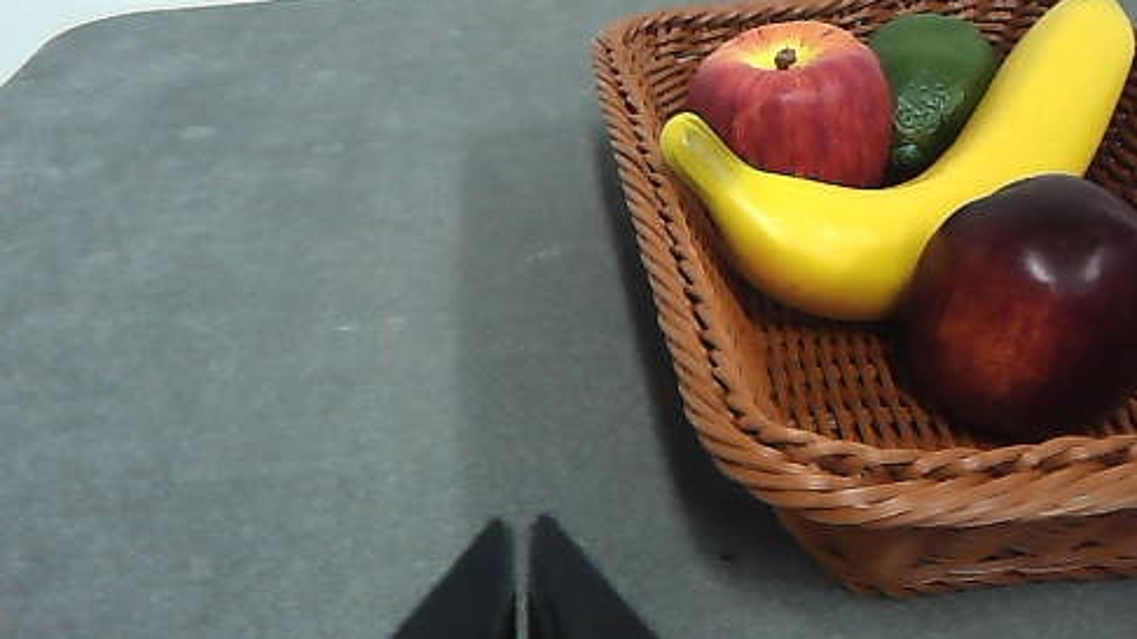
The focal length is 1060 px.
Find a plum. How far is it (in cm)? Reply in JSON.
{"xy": [1032, 305], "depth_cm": 26.0}
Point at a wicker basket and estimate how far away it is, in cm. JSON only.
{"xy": [857, 506], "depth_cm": 20.7}
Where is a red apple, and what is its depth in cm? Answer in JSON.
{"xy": [798, 104], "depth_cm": 33.5}
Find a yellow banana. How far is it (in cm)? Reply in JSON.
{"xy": [927, 179], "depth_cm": 32.5}
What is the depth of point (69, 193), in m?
0.485
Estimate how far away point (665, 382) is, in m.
0.337
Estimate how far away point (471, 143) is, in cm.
50.2
